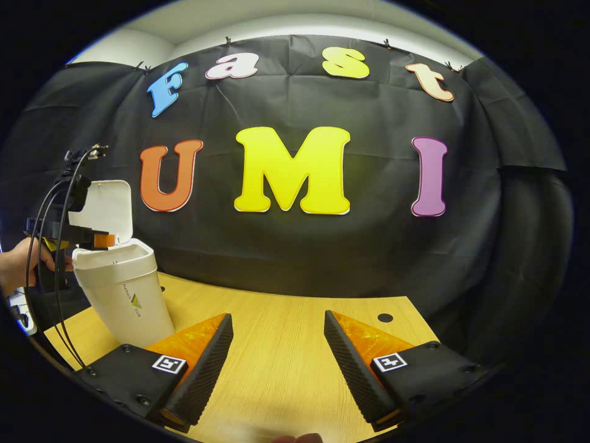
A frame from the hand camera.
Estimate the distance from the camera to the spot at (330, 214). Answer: 22.3 in, roughly.
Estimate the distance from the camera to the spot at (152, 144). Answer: 22.4 in, roughly.
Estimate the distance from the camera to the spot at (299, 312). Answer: 22.4 in, roughly.
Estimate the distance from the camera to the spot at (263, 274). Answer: 25.3 in, roughly.
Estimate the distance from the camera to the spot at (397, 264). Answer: 23.3 in, roughly.
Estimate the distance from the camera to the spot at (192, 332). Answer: 3.8 in, roughly.
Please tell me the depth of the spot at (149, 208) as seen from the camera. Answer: Close to 24.1 in.
